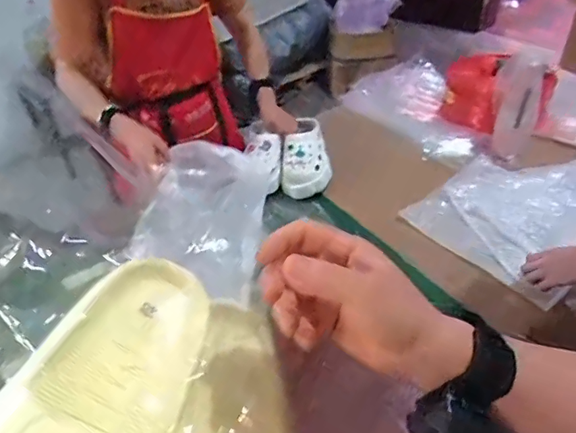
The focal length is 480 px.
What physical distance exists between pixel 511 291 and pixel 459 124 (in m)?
0.533

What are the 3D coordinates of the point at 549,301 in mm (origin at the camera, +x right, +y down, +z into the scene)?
(495, 161, 911)

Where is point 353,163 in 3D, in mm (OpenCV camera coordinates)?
(205, -166, 1502)

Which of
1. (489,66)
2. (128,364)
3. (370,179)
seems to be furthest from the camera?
(370,179)

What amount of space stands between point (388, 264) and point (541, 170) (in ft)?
3.385

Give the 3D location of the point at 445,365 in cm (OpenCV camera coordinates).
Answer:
(10.2, 9.6, 31.1)

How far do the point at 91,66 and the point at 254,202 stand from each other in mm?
487

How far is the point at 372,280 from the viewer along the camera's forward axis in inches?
11.86

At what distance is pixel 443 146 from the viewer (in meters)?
1.302

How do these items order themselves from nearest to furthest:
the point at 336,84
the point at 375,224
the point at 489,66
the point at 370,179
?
the point at 489,66 < the point at 370,179 < the point at 375,224 < the point at 336,84

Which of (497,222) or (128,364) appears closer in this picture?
(128,364)

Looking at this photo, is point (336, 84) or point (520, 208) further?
point (336, 84)

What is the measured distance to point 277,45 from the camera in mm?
2489

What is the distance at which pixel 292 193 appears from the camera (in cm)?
115.6

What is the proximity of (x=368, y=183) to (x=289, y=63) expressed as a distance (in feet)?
4.117

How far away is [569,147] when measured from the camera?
50.90 inches

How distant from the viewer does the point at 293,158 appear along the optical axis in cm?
117.0

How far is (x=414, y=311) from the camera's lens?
30.2cm

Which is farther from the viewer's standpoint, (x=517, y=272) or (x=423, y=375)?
(x=517, y=272)

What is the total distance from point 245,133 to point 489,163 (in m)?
0.638

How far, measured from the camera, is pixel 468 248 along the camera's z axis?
101.6cm

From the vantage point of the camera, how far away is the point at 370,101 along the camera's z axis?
134.4cm

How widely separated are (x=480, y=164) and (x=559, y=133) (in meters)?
0.220
